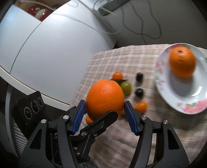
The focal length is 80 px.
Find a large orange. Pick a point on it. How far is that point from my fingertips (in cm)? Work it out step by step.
Where the fingertips would meet: at (104, 103), depth ≈ 12.9 cm
Large orange: at (105, 98), depth ≈ 10.5 cm
Ahead = object depth - fingertip depth = 10.5 - 12.9 = -2.4 cm
Right of the fingertips ≈ 0.0 cm
Down from the fingertips ≈ -1.4 cm
Total distance = sqrt(ahead^2 + right^2 + down^2) = sqrt((-2.4)^2 + 0.0^2 + (-1.4)^2) = 2.8 cm
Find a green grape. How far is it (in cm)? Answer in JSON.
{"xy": [125, 86], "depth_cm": 20.5}
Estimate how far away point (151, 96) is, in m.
0.172
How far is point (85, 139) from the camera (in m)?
0.072
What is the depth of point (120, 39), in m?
0.612
